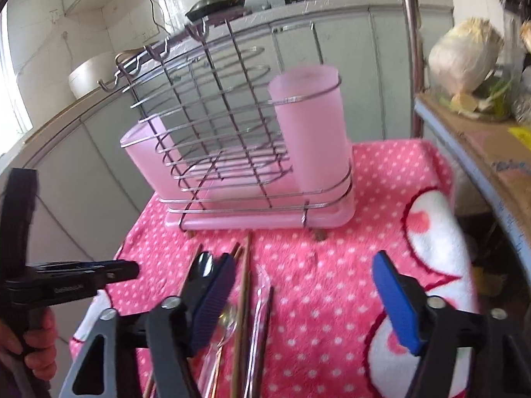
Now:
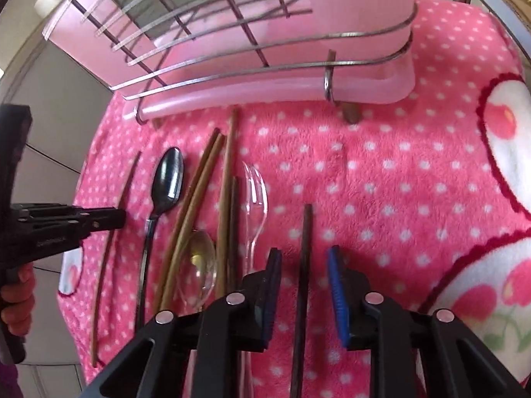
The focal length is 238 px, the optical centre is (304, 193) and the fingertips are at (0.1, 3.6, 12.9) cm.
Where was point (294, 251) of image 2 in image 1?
[284, 310]
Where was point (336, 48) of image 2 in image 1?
[309, 198]
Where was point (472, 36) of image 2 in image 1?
[404, 167]
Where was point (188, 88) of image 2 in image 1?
[218, 214]
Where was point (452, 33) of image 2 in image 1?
[390, 169]
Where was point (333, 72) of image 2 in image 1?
[307, 211]
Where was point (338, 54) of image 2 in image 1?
[310, 201]
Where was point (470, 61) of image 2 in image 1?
[399, 188]
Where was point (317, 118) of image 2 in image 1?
[300, 239]
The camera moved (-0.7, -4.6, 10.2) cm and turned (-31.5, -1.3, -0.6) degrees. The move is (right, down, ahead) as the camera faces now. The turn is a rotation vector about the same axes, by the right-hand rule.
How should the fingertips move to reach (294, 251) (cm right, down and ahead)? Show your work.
Same point in image 1: (284, 310)
Lens distortion: too large to triangulate
Depth ≈ 13.4 cm
Right of the camera = (x − centre x) × depth / focal length = (294 − 304) × 13.4 / 238 = -0.6 cm
Down from the camera = (y − centre y) × depth / focal length = (251 − 193) × 13.4 / 238 = 3.3 cm
Offset = (right, down, depth) − fingertips = (-0.6, 3.3, 13.4) − (0.1, 3.6, 12.9) = (-0.7, -0.3, 0.5) cm
Between the fingers? maybe
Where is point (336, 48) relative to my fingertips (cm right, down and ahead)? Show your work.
Same point in image 1: (309, 198)
Lens distortion: too large to triangulate
Depth ≈ 11.2 cm
Right of the camera ≈ 1.8 cm
Down from the camera ≈ -7.9 cm
Offset = (right, down, depth) − fingertips = (1.8, -7.9, 11.2) − (0.1, 3.6, 12.9) = (1.7, -11.5, -1.7) cm
Between the fingers? no
